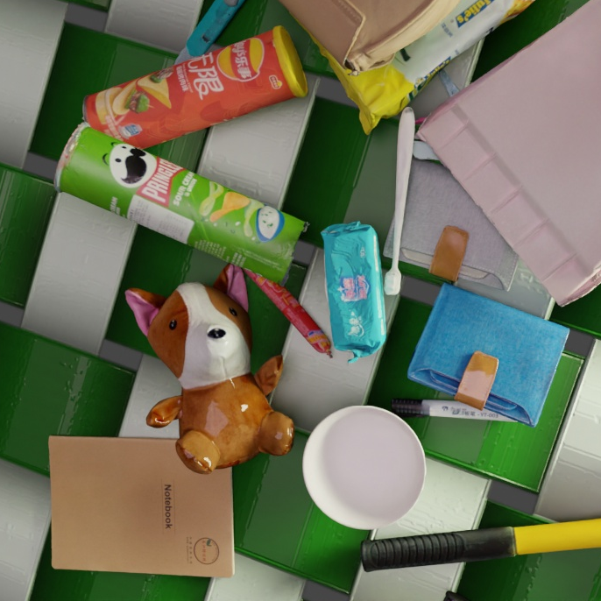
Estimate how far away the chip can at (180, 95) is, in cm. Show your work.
Edge pixels: (92, 127), (298, 55)
True size parallel to the image plane ≈ 21.9 cm
Size in pixels = sqrt((298 - 92)^2 + (127 - 55)^2) = 218 px
Focal length ≈ 800 px
Depth = focal length * true size / size in pixels = 800 * 21.9 / 218 = 80.4 cm
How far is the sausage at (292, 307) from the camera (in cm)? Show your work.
Edge pixels: (253, 272), (331, 357)
True size parallel to the image plane ≈ 11.8 cm
Size in pixels = sqrt((331 - 253)^2 + (357 - 272)^2) = 115 px
Depth = focal length * true size / size in pixels = 800 * 11.8 / 115 = 82.1 cm
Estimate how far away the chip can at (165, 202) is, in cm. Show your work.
Edge pixels: (61, 153), (294, 251)
True size parallel to the image plane ≈ 24.6 cm
Size in pixels = sqrt((294 - 61)^2 + (251 - 153)^2) = 253 px
Depth = focal length * true size / size in pixels = 800 * 24.6 / 253 = 77.8 cm
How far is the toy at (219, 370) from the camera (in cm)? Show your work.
Edge pixels: (186, 282), (231, 467)
True size parallel to the image plane ≈ 18.6 cm
Size in pixels = sqrt((231 - 186)^2 + (467 - 282)^2) = 190 px
Depth = focal length * true size / size in pixels = 800 * 18.6 / 190 = 78.3 cm
